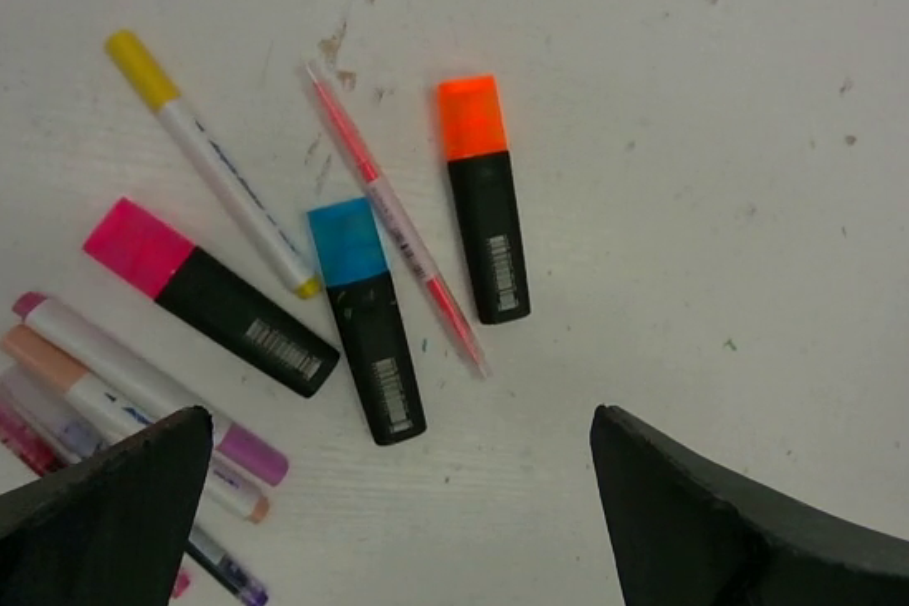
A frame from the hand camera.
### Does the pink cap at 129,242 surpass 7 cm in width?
no

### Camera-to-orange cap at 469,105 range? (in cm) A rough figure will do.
27

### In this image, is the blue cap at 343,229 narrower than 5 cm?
yes

